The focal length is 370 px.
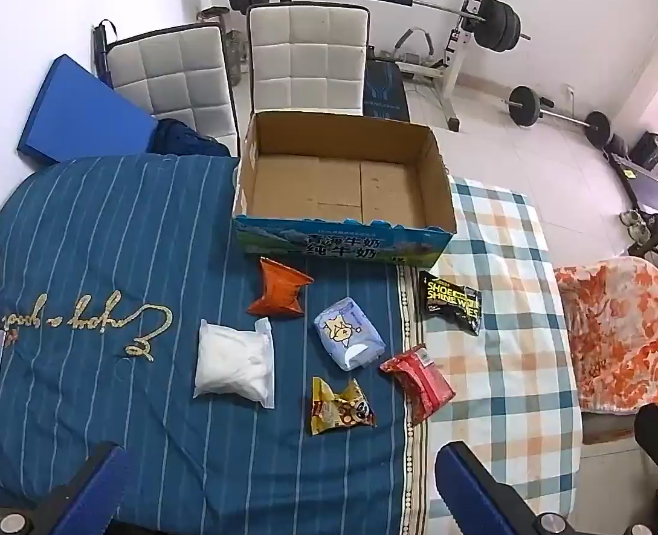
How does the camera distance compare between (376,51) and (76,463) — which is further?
(376,51)

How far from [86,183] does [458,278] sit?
0.72 m

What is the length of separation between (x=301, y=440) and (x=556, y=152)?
250.0cm

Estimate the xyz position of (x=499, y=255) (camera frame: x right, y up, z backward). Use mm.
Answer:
(322, 33, -650)

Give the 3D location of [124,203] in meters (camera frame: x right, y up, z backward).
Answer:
(-0.377, 0.135, -0.616)

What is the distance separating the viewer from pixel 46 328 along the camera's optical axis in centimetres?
48.2

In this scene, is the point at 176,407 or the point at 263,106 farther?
the point at 263,106

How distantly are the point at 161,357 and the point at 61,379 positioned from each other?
179 millimetres

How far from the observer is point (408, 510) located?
0.42 m

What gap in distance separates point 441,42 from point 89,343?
2.38 meters

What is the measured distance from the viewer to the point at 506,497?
0.250ft

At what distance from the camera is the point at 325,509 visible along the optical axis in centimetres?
41.7

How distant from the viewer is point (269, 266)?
546mm

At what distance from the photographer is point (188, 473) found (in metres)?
0.42

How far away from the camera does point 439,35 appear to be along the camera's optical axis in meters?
1.90

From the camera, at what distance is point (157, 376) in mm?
481

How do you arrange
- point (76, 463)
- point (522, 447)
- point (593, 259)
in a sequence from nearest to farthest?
point (76, 463), point (522, 447), point (593, 259)
